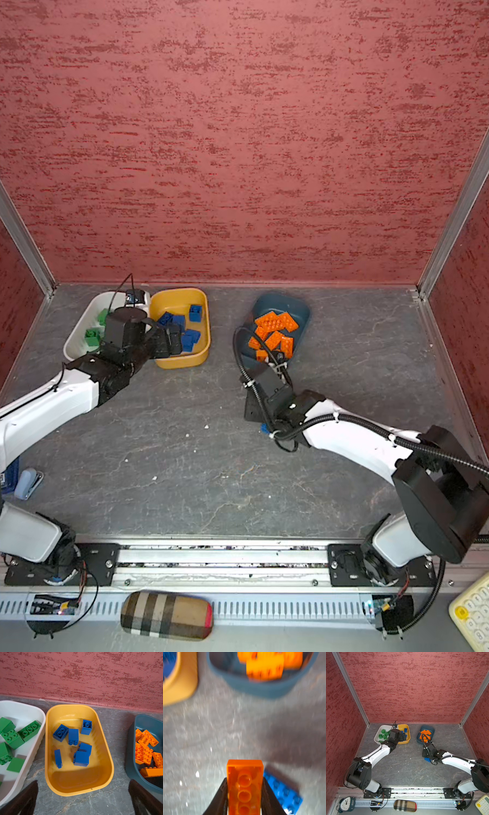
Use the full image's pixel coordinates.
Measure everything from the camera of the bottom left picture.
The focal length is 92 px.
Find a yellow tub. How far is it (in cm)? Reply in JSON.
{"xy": [71, 706], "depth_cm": 31.6}
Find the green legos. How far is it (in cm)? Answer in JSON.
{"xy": [1, 753], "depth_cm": 22.9}
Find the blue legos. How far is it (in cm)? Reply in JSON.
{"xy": [73, 736], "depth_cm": 28.6}
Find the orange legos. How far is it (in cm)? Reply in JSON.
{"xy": [148, 756], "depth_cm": 32.7}
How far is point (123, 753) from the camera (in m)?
0.33
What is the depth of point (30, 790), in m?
0.08
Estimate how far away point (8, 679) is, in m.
0.35
